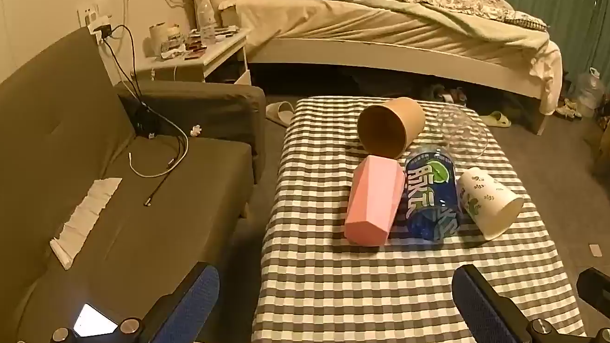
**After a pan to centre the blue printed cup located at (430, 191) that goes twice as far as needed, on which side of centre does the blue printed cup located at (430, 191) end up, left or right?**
Left

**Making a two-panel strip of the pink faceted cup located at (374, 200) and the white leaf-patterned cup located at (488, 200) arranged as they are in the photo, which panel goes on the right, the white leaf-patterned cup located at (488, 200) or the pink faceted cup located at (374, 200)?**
The white leaf-patterned cup

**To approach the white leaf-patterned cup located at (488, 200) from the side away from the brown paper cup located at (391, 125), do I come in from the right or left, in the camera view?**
Right

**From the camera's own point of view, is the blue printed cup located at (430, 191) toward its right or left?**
Right

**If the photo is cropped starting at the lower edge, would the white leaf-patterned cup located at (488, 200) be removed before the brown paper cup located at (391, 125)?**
Yes

